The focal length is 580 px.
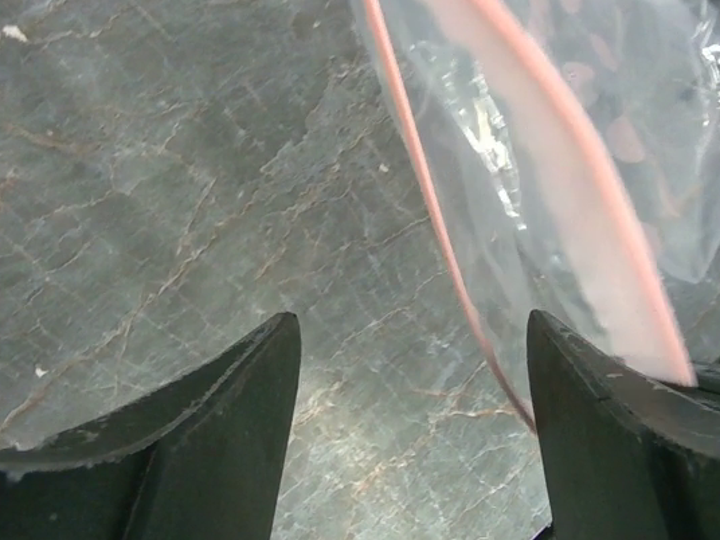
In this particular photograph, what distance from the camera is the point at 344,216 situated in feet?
0.922

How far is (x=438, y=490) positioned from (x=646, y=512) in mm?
245

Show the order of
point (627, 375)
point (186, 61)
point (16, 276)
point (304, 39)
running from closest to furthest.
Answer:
point (627, 375)
point (16, 276)
point (186, 61)
point (304, 39)

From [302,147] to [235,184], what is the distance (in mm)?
36

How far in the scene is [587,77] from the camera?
0.343 metres

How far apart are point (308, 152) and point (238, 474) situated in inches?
7.66

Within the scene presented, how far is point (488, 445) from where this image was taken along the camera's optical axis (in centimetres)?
31.1

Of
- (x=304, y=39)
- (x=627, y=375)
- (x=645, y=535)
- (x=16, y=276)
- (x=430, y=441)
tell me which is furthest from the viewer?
(x=430, y=441)

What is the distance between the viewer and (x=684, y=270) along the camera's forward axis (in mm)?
379

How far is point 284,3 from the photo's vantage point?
0.887 ft

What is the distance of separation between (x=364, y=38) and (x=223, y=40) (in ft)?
0.226

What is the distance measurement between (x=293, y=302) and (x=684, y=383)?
174mm

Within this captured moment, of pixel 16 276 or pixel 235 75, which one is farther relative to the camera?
pixel 235 75

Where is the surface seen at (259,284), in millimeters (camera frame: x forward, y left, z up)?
(265, 44, -6)

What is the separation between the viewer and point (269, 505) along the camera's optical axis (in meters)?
0.122

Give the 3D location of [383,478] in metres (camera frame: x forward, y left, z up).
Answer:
(0.287, -0.012, -0.102)

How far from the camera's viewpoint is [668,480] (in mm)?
63

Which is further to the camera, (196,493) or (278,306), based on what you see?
(278,306)

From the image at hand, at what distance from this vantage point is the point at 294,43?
27.2cm

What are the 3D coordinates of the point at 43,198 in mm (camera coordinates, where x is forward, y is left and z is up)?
(233, 120, 28)

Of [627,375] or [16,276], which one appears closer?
[627,375]

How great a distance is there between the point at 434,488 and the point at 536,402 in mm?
184

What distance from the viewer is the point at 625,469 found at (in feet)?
0.250
